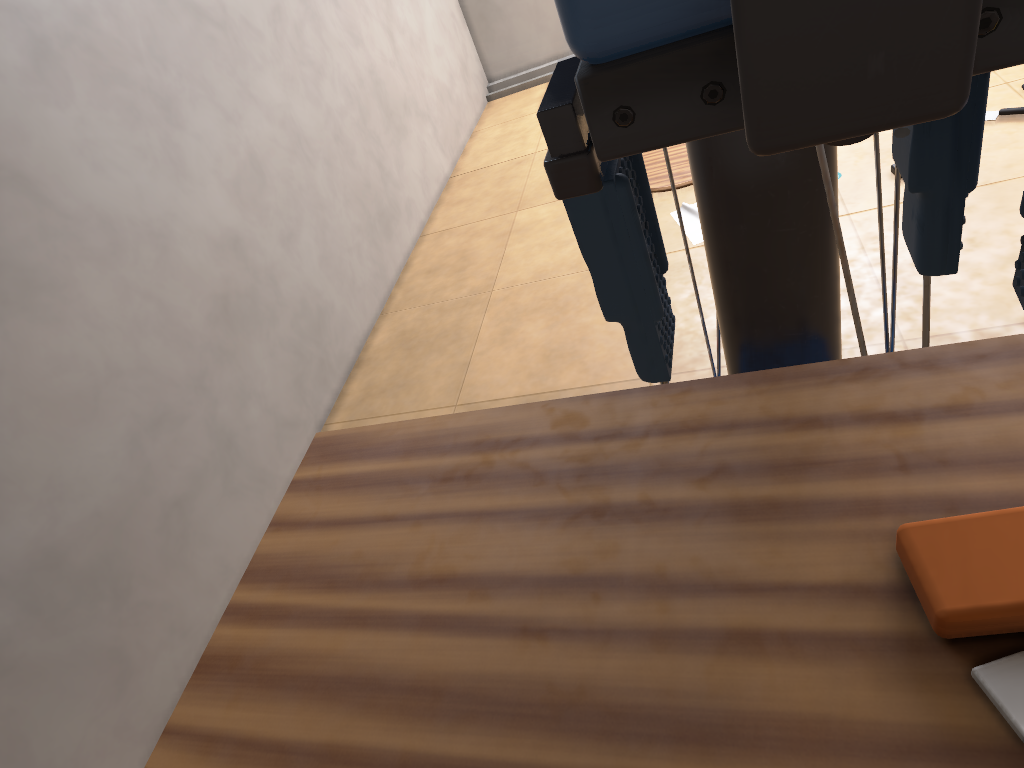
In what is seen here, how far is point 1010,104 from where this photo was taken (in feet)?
6.552

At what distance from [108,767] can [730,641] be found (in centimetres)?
148.3

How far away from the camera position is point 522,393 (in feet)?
5.997

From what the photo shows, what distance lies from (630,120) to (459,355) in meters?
1.971

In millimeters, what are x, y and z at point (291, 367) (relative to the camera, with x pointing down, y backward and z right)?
(-53, -1971, -706)

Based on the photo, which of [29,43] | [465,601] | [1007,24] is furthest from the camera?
[29,43]

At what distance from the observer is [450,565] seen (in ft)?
1.587

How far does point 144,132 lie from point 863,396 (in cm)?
177.9

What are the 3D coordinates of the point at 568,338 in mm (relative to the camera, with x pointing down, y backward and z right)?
(-143, -1940, 178)

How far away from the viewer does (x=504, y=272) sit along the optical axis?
2.384 m

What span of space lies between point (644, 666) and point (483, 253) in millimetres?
2307

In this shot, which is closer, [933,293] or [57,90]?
[57,90]

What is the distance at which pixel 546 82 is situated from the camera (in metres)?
3.948

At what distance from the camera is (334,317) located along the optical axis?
7.273 ft

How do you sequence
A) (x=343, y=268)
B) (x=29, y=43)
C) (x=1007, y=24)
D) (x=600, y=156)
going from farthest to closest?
(x=343, y=268) > (x=29, y=43) > (x=600, y=156) > (x=1007, y=24)

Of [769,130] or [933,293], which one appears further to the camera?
[933,293]

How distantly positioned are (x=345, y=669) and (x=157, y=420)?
1.295 meters

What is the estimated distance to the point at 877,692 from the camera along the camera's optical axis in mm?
325

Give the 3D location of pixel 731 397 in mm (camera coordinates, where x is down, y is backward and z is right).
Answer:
(11, -505, 180)

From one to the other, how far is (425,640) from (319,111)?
2321 millimetres

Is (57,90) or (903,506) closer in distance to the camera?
(903,506)

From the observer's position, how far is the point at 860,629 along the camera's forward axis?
34.9 cm

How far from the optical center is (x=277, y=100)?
6.872ft
